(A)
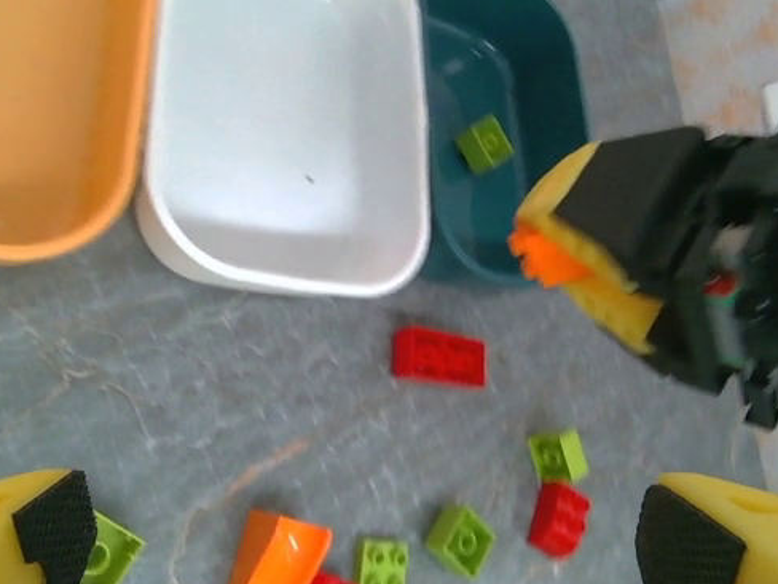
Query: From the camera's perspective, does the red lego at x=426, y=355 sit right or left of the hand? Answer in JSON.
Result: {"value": "right"}
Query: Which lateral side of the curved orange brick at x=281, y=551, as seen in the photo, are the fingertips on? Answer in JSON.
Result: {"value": "right"}
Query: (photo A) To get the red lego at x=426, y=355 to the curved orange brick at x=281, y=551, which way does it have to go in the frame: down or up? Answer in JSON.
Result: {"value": "down"}
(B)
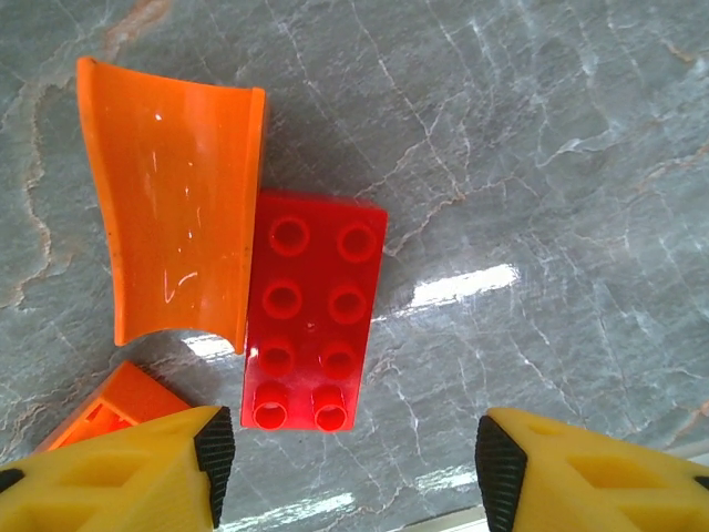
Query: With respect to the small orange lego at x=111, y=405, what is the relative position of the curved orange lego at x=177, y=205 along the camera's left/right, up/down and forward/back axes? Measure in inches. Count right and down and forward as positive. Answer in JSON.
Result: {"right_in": 0.9, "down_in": -1.9, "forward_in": -0.6}
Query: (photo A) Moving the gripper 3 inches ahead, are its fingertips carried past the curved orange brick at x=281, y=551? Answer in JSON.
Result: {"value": false}
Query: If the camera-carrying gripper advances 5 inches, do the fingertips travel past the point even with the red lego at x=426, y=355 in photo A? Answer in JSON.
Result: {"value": false}
